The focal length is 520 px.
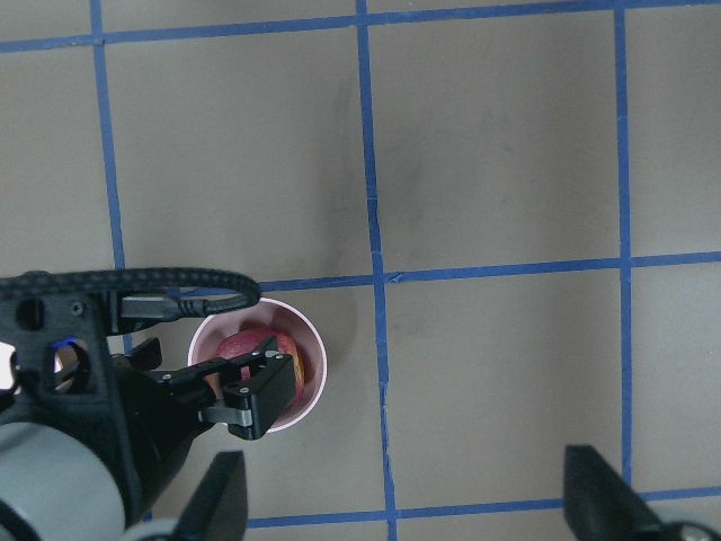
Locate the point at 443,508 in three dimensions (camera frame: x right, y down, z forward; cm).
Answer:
(8.1, 23.6, 52.2)

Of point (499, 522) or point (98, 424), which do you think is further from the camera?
point (499, 522)

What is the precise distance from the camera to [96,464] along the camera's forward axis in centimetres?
20.2

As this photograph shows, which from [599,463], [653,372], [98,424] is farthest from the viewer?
[653,372]

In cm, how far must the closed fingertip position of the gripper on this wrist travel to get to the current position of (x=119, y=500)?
11.9

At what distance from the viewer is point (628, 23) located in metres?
0.476

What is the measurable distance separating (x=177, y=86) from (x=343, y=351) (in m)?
0.291

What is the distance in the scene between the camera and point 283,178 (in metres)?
0.489

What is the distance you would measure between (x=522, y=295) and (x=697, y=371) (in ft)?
0.625

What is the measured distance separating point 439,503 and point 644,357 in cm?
24.7

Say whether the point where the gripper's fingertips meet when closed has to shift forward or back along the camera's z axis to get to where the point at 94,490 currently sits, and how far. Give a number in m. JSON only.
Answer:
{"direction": "forward", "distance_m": 0.034}

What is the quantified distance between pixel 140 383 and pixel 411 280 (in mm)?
297

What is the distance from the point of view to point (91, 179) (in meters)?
0.488

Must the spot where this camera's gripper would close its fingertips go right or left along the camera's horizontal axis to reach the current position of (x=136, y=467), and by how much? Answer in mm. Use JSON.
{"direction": "left", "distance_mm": 106}

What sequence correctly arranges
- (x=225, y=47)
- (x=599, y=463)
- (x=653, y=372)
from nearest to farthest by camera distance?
(x=599, y=463)
(x=225, y=47)
(x=653, y=372)

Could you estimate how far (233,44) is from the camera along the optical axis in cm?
47.6

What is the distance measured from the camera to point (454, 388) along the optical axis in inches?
20.06

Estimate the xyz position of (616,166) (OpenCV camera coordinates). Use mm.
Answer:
(239, -99, 489)

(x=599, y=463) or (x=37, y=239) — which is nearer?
(x=599, y=463)

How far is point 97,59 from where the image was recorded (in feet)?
1.565

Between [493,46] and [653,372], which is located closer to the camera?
[493,46]

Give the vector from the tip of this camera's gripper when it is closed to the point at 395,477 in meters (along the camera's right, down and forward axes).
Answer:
(0.022, 0.145, 0.358)

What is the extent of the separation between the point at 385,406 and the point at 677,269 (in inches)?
12.18

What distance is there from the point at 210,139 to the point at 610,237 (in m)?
0.387

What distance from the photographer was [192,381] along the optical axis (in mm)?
284

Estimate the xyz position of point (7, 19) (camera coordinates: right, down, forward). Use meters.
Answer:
(-0.324, -0.231, 0.473)

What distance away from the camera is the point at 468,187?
0.491 m
